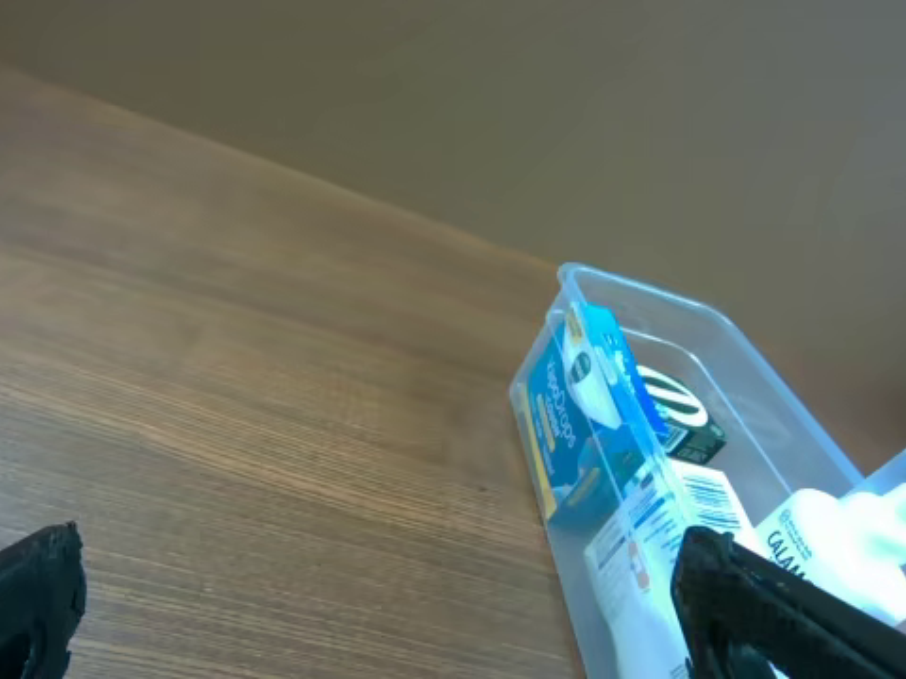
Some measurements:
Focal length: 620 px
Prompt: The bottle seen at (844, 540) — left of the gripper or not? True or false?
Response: false

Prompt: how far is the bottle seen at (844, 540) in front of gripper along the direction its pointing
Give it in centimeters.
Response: 12.4

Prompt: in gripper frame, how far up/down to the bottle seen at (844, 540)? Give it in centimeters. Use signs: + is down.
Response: 11.7

